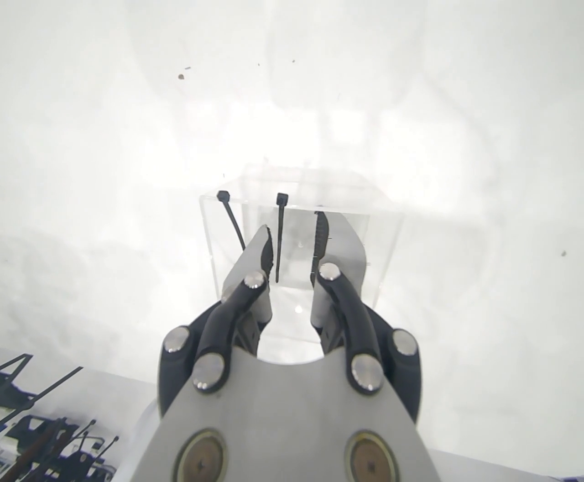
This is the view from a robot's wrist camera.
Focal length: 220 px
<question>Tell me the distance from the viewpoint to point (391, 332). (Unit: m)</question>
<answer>Point (391, 332) sits about 0.068m away.</answer>
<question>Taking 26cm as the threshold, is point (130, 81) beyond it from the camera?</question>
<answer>No.</answer>
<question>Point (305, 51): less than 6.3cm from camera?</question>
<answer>No.</answer>
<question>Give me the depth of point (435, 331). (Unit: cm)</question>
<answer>Looks like 16.3cm.</answer>
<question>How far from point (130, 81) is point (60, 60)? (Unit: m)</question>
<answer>roughly 0.043m</answer>
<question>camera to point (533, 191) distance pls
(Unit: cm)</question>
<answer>The camera is 10.6cm from point (533, 191).</answer>
